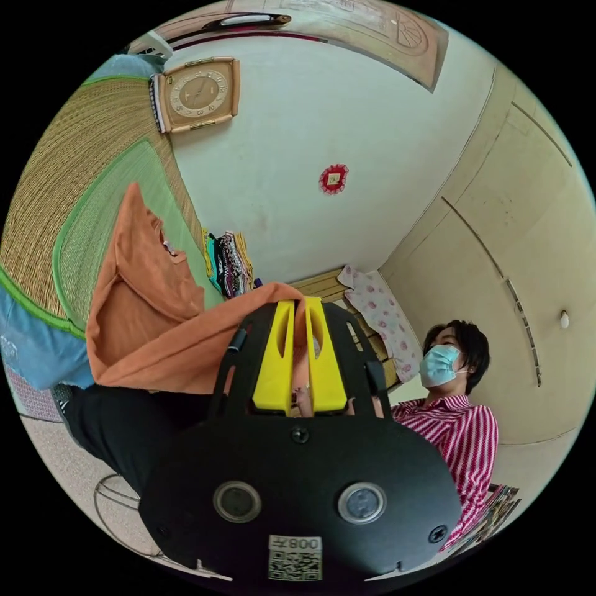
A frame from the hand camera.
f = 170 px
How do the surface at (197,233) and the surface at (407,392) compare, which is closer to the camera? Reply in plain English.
The surface at (197,233) is nearer.
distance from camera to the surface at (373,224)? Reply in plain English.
Close to 2.23 m.
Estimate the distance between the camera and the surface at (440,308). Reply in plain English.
I'd say 2.49 m.
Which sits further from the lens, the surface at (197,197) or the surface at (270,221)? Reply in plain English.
The surface at (270,221).
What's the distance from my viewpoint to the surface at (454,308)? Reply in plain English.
About 2.23 m from the camera.
